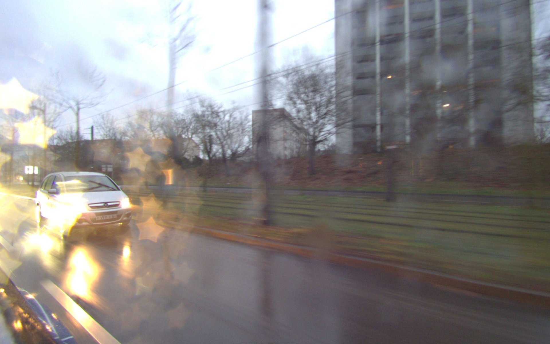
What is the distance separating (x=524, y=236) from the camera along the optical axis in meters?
5.94

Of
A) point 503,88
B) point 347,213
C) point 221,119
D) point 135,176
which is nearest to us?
point 503,88

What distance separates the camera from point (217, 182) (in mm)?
38125

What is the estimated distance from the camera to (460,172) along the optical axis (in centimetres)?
2201

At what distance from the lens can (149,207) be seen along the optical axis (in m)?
11.6

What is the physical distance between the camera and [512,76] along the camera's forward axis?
13.6ft

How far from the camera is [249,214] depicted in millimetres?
9770

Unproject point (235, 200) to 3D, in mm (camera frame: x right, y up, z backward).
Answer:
(-1886, -1553, -15299)

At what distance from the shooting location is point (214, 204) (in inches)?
532

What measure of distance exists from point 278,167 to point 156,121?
1495cm

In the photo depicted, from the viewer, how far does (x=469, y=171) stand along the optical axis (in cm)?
2186

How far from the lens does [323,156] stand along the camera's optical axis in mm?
34039

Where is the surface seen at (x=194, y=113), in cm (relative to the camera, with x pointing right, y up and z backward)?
(-658, 486, -2463)

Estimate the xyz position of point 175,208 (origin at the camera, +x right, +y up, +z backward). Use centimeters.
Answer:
(-372, -142, -1115)

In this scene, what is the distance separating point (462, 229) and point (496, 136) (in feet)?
76.4

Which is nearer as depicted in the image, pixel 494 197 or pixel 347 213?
pixel 347 213

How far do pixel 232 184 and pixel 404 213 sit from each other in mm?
27998

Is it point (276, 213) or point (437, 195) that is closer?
point (276, 213)

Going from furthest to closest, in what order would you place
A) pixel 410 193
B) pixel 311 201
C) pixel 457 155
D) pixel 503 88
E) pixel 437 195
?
1. pixel 457 155
2. pixel 410 193
3. pixel 437 195
4. pixel 311 201
5. pixel 503 88

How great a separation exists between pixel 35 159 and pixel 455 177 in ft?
110

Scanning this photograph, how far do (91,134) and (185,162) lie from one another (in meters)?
14.5

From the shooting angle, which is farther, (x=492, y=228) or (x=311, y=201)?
(x=311, y=201)

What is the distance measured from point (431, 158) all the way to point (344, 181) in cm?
778
